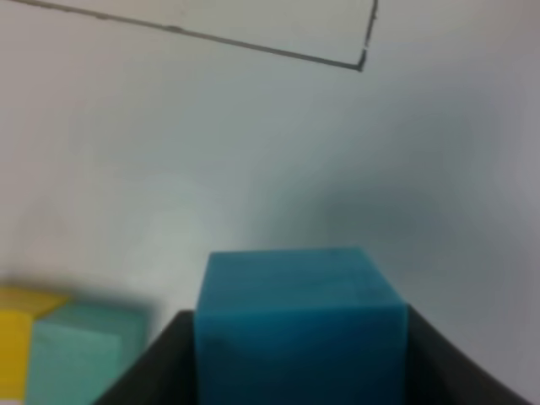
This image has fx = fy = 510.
point x=132, y=277 camera range ... 26cm.
point x=303, y=101 distance from lens ... 26cm.
spatial distance point x=51, y=171 to point x=303, y=101 ... 13cm.
distance from camera to point x=67, y=259 ... 27cm.
distance from camera to point x=159, y=106 ... 26cm.
